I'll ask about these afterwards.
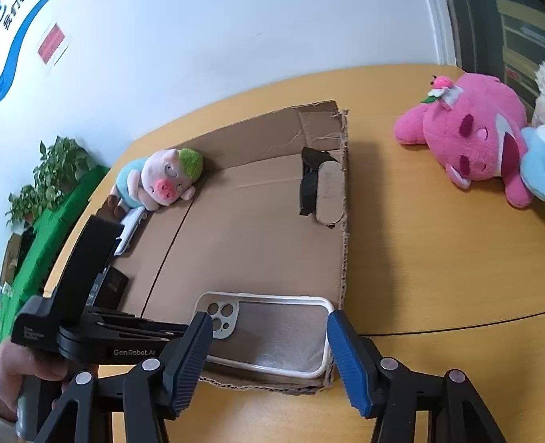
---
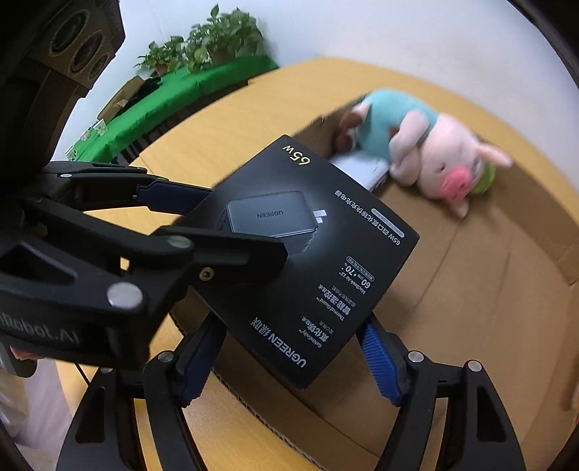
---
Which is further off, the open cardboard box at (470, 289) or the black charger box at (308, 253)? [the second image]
the open cardboard box
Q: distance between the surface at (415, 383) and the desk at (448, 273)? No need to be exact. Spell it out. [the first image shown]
seven inches
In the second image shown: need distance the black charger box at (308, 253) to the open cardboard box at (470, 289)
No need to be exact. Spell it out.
seven inches
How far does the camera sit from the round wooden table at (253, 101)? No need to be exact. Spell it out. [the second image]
sixteen inches
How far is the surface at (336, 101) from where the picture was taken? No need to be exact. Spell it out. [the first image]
twenty inches
